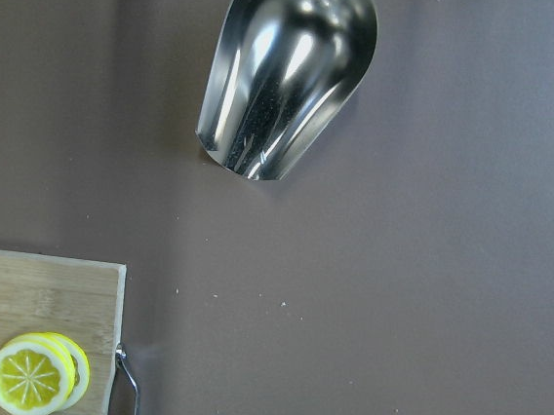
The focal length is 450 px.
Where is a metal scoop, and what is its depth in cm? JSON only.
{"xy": [286, 72], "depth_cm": 30.5}
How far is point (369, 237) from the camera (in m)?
0.34
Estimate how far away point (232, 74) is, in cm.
30.2
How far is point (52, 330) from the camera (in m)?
0.33
